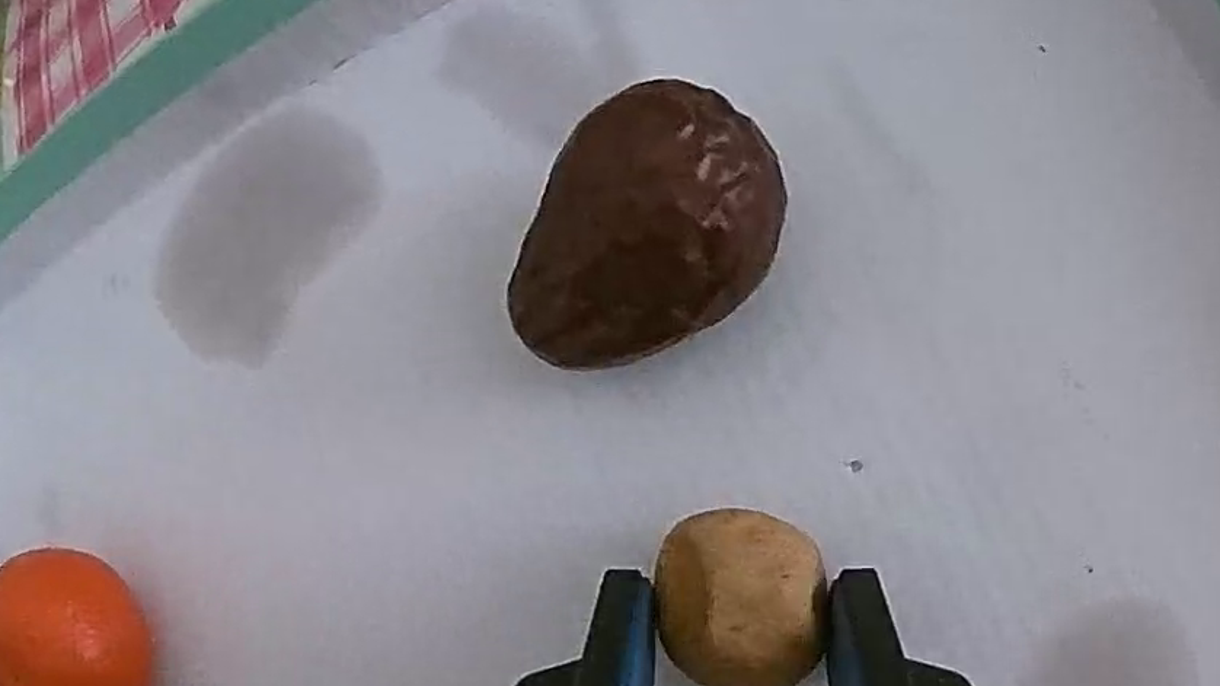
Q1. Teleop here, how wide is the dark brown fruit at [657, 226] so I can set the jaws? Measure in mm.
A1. 33 mm

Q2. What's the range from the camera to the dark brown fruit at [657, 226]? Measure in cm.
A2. 12 cm

